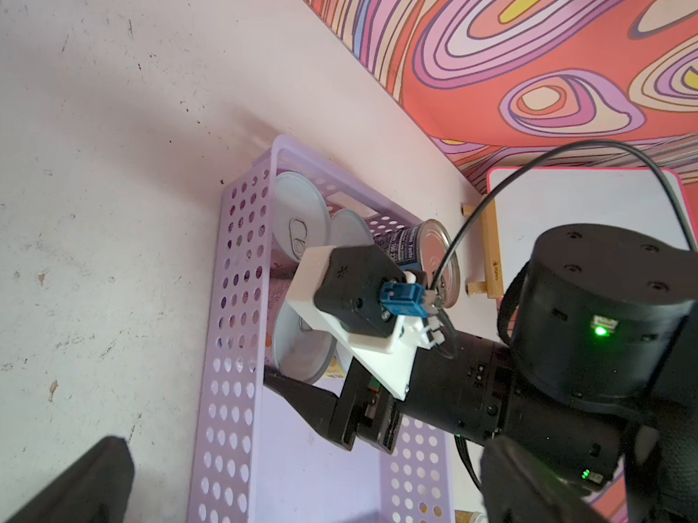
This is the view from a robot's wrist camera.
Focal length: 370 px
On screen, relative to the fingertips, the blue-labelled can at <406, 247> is higher.
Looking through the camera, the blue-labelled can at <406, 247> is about 356 millimeters away.
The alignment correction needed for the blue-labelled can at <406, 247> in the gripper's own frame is 98 millimeters right and 72 millimeters down.
